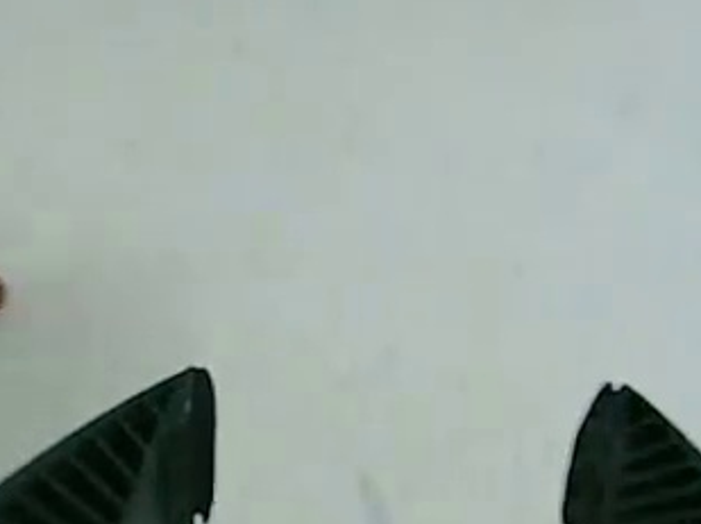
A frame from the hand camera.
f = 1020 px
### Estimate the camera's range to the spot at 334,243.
Looking through the camera, the spot at 334,243 is about 309mm away.

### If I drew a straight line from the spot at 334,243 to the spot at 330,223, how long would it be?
A straight line from the spot at 334,243 to the spot at 330,223 would be 7mm long.

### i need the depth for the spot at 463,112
In camera coordinates, the spot at 463,112 has a depth of 340mm.

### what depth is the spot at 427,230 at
Seen from the camera, the spot at 427,230 lies at a depth of 317mm.

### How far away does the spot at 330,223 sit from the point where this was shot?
The spot at 330,223 sits 312mm from the camera.

